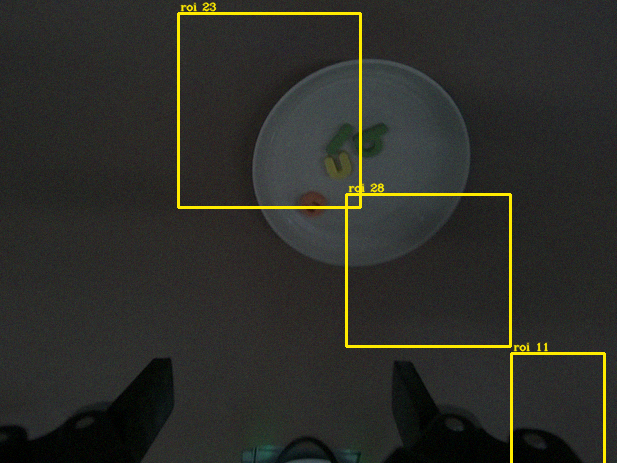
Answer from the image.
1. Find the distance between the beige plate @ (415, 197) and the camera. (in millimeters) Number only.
374
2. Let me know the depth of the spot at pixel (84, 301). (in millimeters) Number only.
436
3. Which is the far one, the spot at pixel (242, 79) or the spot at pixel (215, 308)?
spot at pixel (215, 308)
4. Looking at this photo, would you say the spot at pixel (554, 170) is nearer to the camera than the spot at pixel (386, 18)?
No
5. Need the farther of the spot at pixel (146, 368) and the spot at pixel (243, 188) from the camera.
spot at pixel (243, 188)
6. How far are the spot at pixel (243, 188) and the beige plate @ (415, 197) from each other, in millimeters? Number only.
172
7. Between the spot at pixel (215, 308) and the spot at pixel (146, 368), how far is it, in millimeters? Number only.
317
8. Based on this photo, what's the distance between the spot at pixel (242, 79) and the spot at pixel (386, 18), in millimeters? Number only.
128
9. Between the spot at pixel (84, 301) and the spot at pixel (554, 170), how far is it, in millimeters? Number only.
535
